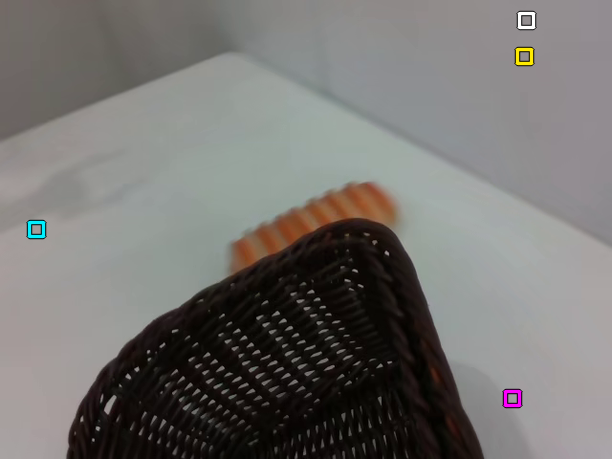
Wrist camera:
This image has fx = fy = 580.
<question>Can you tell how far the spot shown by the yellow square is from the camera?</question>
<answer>432 mm</answer>
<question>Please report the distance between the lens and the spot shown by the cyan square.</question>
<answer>554 mm</answer>
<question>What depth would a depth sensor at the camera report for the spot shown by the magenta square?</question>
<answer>360 mm</answer>
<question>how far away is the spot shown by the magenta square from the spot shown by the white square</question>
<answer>260 mm</answer>
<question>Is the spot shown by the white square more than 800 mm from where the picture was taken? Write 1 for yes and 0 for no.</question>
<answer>0</answer>
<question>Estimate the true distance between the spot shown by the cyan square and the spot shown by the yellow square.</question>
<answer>453 mm</answer>
